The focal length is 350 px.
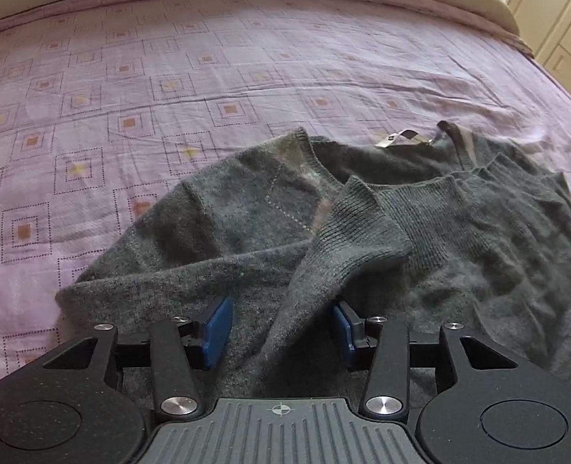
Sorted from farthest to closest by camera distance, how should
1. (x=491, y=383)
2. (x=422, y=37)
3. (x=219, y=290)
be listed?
(x=422, y=37) → (x=219, y=290) → (x=491, y=383)

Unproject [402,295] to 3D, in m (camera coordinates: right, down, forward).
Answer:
(0.061, 0.033, 0.173)

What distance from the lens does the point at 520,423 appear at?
0.163 feet

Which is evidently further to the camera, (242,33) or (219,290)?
(242,33)

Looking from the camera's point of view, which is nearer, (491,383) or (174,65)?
(491,383)

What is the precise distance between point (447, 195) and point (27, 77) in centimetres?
39.4

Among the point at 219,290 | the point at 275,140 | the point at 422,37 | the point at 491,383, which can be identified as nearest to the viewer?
the point at 491,383

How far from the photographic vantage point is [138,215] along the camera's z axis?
196 mm

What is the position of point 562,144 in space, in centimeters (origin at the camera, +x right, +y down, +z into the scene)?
(43.3, -13.3, 40.5)

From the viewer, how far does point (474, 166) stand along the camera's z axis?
0.28 m

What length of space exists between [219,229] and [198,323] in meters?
0.08

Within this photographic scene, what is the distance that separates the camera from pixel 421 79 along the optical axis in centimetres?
37.4

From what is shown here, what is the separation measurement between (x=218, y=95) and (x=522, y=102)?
0.48 metres

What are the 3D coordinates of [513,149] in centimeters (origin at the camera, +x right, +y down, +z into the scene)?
(25.9, -9.3, 32.8)

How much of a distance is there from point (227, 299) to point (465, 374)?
9.5 cm

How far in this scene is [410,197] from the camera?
0.23 metres

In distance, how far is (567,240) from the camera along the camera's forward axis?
0.833 ft

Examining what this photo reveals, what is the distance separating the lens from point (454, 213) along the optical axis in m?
0.23

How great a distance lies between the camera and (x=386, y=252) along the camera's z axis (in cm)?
15.7

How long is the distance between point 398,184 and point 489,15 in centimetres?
82.3

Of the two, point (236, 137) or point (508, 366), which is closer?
point (508, 366)

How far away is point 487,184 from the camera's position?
266mm

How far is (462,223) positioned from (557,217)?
0.481 feet
